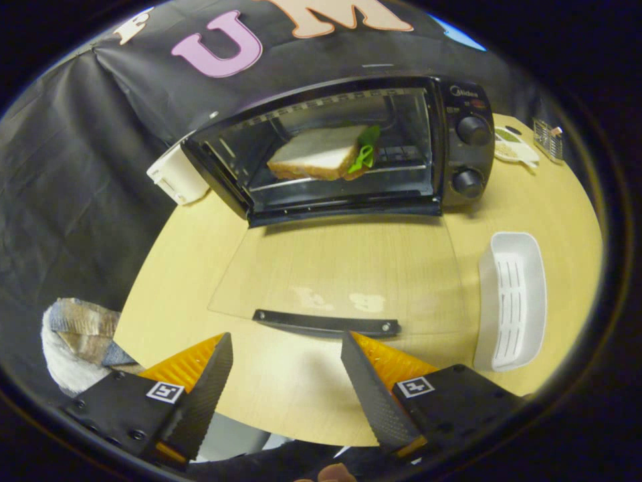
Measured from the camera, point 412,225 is 27.0 cm away.
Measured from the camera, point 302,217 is 30.0 cm away.
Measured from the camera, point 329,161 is 22.1 cm away.
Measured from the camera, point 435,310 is 20.5 cm away.
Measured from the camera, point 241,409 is 18.5 cm away.
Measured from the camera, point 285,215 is 30.9 cm away.
